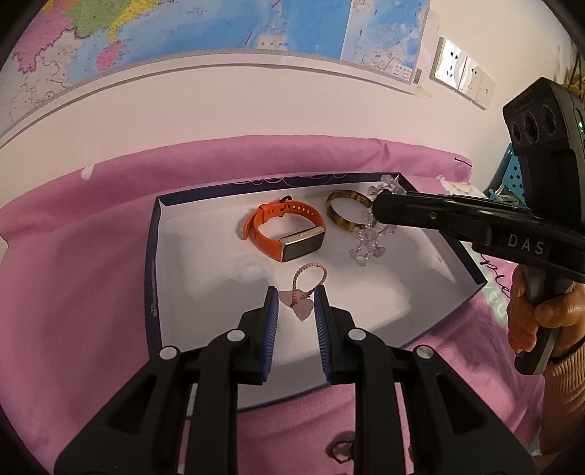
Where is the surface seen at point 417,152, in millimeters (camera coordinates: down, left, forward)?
(-156, -229, 354)

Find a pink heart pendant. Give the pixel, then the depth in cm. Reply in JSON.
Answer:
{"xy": [301, 303], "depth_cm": 13.6}

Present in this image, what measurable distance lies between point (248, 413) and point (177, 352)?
0.279 feet

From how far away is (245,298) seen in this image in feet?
0.534

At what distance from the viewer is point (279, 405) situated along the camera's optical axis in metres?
0.116

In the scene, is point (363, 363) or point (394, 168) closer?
point (363, 363)

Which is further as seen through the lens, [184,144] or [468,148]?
[468,148]

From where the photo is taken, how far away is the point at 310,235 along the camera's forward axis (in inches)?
7.24

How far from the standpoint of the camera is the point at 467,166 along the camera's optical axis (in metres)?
0.431

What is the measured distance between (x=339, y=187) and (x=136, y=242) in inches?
8.90

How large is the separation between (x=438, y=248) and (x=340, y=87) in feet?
0.787

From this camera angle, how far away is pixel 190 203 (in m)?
0.201

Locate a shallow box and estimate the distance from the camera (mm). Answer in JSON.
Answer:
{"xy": [154, 262], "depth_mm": 148}

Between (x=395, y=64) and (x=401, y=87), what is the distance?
0.141 feet

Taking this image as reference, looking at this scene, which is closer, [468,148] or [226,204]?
[226,204]

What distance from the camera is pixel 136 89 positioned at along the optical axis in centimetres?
16.2

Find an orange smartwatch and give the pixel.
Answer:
(286, 234)

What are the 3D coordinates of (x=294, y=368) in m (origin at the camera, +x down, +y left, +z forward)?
(0.090, 0.000, 0.134)

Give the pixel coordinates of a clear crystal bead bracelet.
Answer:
(369,237)

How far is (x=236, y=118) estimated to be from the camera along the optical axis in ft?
0.787

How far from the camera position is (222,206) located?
214 mm
